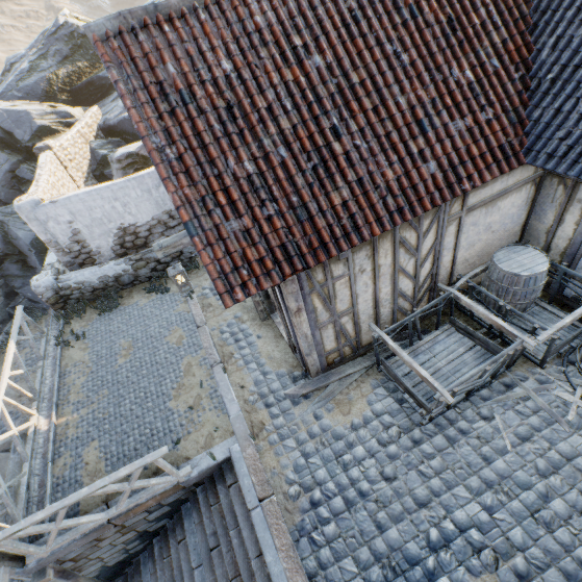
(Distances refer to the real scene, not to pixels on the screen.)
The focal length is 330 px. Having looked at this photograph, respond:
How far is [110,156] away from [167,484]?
1410cm

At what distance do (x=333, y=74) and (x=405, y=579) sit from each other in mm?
7317

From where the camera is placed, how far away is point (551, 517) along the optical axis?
4560mm

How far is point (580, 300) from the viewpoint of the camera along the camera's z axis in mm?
6702

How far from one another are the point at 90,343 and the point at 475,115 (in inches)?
404

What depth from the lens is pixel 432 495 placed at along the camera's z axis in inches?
198

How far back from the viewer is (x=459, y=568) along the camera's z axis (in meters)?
4.36

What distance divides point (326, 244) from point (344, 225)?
15.6 inches

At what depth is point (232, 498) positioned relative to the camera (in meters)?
5.70

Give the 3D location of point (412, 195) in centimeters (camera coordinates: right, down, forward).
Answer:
(187, -146, 524)

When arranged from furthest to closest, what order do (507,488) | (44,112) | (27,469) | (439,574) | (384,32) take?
1. (44,112)
2. (27,469)
3. (384,32)
4. (507,488)
5. (439,574)

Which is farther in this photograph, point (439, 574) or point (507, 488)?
point (507, 488)

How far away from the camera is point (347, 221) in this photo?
5.00 meters

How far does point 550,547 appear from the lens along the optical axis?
14.3 feet

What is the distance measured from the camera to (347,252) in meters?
5.18

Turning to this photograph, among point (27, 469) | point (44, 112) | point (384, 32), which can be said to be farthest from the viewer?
point (44, 112)

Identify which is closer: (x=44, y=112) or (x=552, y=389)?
(x=552, y=389)

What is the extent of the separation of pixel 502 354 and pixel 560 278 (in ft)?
8.14

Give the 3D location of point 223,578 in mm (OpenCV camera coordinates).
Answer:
(-1139, 4836, 5342)

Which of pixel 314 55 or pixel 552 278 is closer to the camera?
pixel 314 55

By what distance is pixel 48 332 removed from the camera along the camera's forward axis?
9.69 m

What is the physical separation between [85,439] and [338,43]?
8874 millimetres

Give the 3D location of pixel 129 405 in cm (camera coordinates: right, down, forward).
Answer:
(-367, 261, 738)
